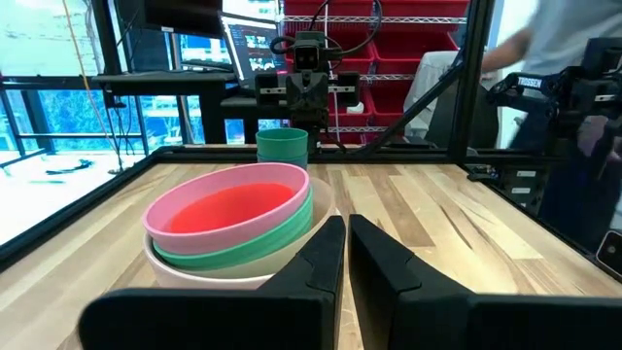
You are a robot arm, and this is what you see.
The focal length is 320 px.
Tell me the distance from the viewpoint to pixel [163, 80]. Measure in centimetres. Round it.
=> I'd estimate 99 centimetres.
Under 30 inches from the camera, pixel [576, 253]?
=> Yes.
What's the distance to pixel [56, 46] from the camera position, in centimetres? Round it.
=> Somewhere near 265 centimetres.
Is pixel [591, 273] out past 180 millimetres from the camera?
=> Yes.
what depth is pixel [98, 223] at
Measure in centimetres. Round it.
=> Roughly 48 centimetres.
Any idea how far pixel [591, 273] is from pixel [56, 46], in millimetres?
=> It's about 3617 millimetres.
